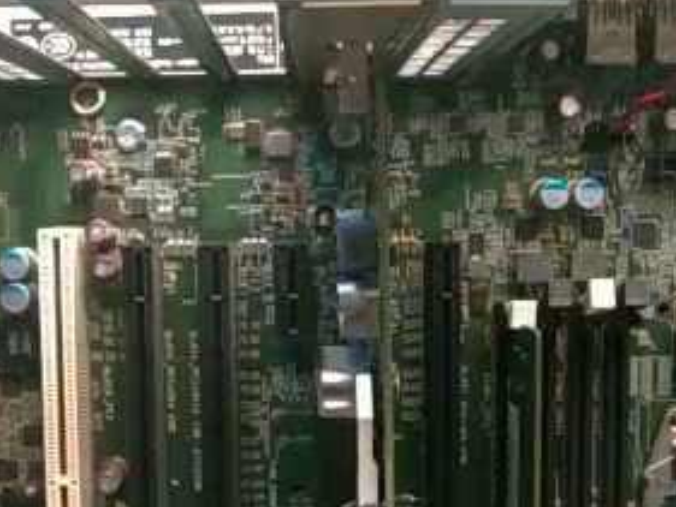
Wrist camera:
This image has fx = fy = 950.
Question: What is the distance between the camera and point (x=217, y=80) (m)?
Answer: 0.257 m

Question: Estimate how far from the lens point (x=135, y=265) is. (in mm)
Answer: 253 mm

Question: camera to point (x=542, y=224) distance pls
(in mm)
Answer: 262 mm

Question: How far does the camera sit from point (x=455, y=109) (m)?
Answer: 0.260 m

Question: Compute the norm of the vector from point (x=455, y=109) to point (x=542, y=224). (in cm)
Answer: 4.0 cm

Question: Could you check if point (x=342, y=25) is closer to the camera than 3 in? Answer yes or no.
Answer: no

